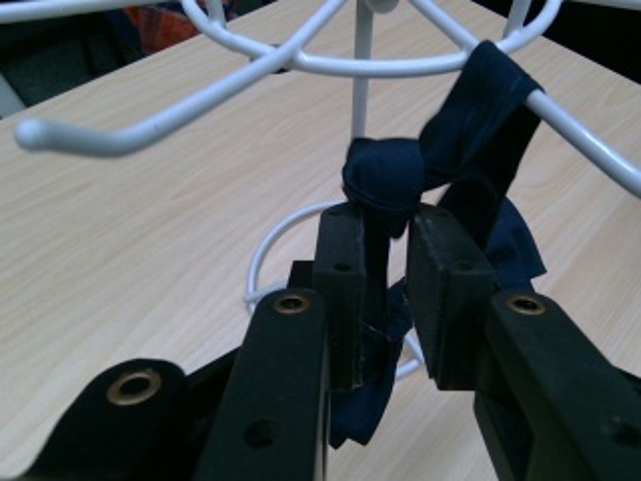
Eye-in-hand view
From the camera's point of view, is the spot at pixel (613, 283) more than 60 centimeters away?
nope

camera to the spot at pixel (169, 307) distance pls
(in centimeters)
28.5 centimeters

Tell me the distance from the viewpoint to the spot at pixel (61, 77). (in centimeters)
145.7 centimeters

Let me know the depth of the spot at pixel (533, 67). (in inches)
16.9 inches

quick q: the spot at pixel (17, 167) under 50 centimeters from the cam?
yep

